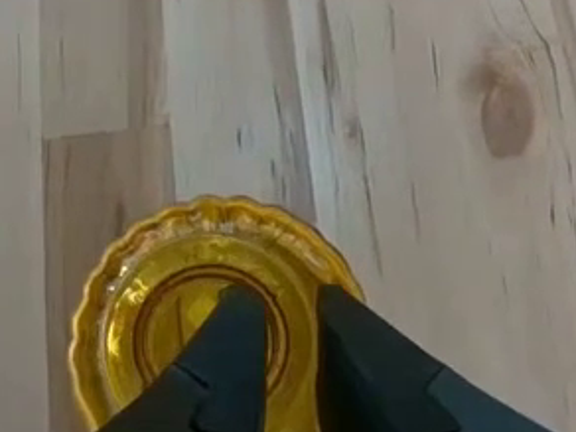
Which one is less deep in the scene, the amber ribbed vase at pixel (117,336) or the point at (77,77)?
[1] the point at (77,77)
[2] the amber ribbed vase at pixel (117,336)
[2] the amber ribbed vase at pixel (117,336)
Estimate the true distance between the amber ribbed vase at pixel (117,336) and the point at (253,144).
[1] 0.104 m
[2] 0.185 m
[1] 0.104 m
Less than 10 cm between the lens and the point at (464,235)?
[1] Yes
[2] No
[2] No
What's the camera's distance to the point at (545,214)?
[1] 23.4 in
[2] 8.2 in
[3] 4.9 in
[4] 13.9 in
[2] 8.2 in
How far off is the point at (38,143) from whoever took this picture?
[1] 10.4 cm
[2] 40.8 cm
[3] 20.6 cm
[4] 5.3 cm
[3] 20.6 cm
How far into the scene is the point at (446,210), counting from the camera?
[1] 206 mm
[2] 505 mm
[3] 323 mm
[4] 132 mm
[1] 206 mm
